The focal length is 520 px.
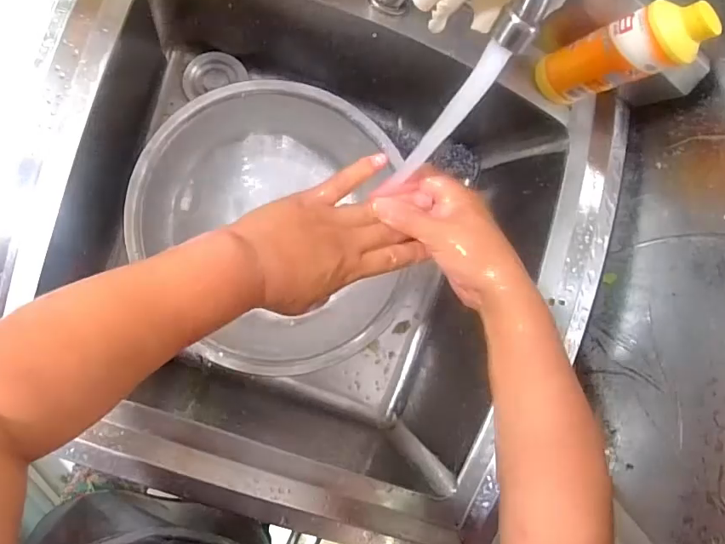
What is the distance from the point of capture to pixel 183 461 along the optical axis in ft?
1.404

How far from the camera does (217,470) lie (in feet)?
1.439

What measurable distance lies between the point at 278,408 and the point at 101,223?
335mm

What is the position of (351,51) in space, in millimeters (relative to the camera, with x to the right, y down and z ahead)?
(5, -254, 573)

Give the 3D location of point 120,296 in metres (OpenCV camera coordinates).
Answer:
(-0.139, 0.012, 0.280)

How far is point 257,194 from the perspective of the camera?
671mm

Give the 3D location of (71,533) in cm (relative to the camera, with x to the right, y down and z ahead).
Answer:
(-35.9, 33.2, 52.8)

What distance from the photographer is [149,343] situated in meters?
0.285

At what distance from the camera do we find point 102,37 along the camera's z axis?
0.407m

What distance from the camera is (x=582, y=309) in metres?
0.527

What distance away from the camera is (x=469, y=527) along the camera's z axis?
50.8cm

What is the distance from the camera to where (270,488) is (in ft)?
1.484

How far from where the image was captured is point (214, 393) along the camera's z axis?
666 millimetres
